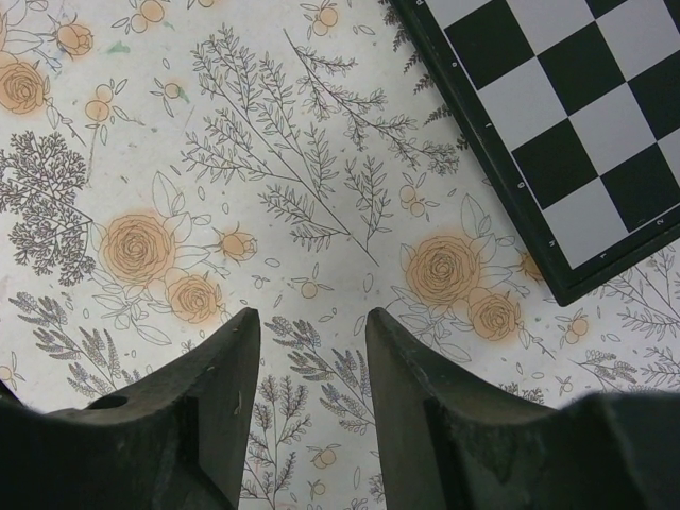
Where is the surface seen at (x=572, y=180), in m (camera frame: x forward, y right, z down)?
(0.248, 0.122, -0.039)

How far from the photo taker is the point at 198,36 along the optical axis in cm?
24.4

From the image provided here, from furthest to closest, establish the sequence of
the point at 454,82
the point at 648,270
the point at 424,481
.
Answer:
the point at 648,270, the point at 454,82, the point at 424,481

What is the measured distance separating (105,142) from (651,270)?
1.051ft

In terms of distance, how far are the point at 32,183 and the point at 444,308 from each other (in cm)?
24.0

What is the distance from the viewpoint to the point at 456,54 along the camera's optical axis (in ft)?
0.781

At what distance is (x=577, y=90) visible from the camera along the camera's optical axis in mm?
245

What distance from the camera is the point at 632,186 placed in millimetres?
251

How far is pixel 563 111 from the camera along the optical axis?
245 mm

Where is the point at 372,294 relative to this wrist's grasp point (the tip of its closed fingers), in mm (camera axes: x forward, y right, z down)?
(114, 27, 3)

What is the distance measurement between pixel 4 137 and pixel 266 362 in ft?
0.619

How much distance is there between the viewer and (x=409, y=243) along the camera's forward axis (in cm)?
26.3

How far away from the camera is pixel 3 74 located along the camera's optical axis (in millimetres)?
235

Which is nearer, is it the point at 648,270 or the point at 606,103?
the point at 606,103

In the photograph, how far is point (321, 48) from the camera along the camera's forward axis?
0.251 m

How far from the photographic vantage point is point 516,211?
9.71 inches

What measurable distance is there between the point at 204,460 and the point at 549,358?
0.250 meters

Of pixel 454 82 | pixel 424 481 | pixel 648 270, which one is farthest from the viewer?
pixel 648 270

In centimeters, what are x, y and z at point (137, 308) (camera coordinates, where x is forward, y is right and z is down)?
(25.1, -11.4, 3.0)

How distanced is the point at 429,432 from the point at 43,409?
0.265m

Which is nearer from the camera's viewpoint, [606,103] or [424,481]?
[424,481]

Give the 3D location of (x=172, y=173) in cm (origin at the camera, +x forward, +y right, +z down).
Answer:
(24.8, -9.2, -4.5)

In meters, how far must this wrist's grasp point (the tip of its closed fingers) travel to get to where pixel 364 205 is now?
0.122

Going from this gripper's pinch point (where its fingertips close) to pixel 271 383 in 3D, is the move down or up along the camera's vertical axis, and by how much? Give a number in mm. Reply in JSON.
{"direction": "down", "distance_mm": 53}

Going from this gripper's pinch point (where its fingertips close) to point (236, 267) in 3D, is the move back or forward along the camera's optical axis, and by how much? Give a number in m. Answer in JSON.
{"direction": "forward", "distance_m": 0.106}

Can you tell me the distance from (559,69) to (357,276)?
0.151 m
